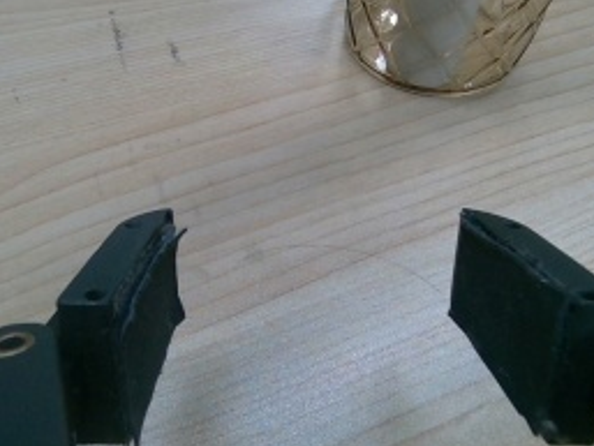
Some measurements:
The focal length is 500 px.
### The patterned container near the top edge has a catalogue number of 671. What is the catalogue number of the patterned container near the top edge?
671

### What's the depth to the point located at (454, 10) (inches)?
6.5 inches

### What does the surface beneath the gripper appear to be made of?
Wood or a wood-like laminate

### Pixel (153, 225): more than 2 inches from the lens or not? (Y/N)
Y

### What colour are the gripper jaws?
Black or very dark

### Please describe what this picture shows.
The picture shows two dark gripper jaws above a pale wood-grain surface, with part of a gold-toned, lattice-patterned container visible at the top right.

